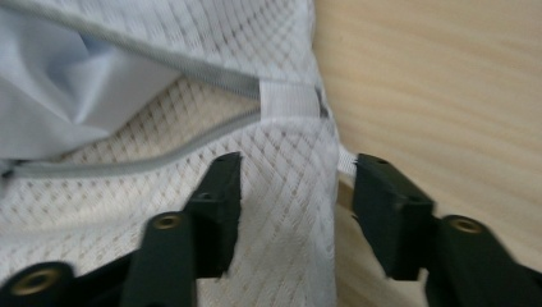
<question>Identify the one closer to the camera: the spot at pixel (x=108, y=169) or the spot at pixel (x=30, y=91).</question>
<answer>the spot at pixel (x=30, y=91)</answer>
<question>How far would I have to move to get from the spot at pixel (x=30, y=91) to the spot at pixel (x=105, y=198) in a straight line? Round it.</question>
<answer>6 centimetres</answer>
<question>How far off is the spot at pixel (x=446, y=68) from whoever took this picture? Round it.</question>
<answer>15 centimetres</answer>
